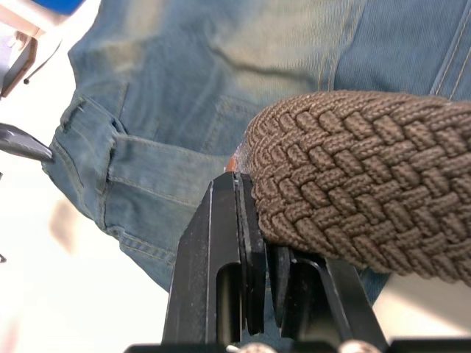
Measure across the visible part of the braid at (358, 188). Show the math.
Physical span ≈ 3.9 cm
Opposite edges: (358, 91), (358, 267)
Span in pixels = 267 − 91 = 176 px
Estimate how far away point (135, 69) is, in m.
0.341
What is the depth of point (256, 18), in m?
0.268
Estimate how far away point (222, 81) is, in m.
0.267
